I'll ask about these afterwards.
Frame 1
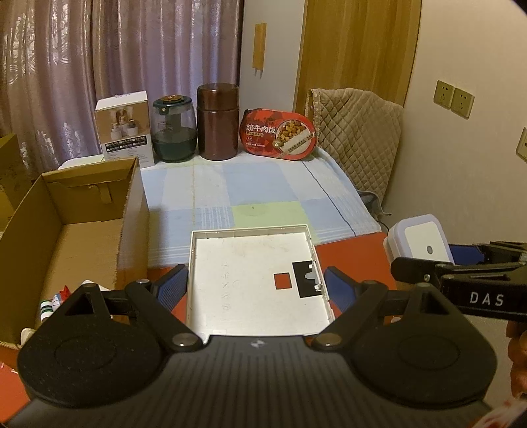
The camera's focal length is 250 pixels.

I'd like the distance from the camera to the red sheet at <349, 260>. 40.4 cm.
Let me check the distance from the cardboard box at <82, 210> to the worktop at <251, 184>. 37.3 cm.
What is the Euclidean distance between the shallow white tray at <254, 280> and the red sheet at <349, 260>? 30.1 cm.
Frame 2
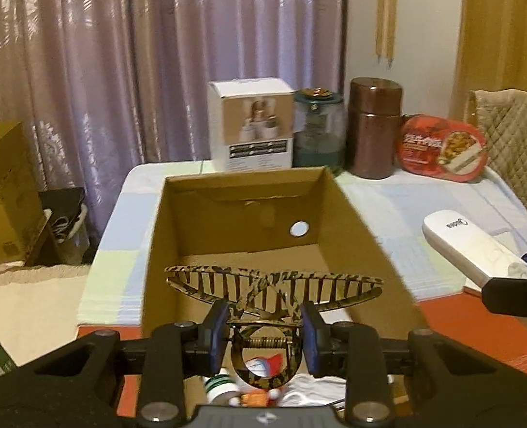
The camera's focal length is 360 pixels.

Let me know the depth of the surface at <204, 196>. 46.3 cm.
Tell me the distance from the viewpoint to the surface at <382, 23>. 101.6 cm.
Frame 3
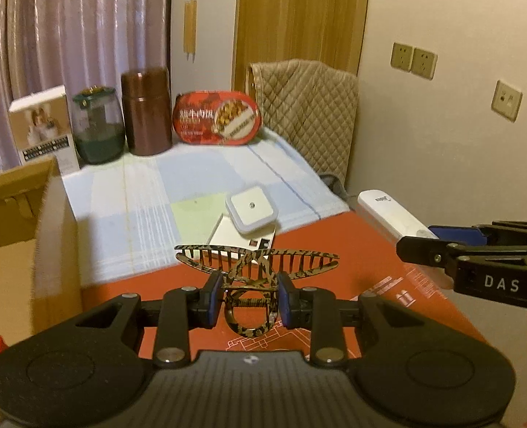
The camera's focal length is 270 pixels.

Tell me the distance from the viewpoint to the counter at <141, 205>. 43.3 cm.
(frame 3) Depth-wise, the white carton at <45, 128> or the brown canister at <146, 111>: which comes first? The white carton.
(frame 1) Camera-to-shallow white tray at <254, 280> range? 15.4 cm.
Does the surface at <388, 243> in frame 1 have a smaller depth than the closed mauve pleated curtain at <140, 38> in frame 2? Yes.
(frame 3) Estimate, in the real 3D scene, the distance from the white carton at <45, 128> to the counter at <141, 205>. 27.8 cm.
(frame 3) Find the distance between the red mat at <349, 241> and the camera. 41.1 cm.
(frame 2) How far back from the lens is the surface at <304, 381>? 32.1 cm.
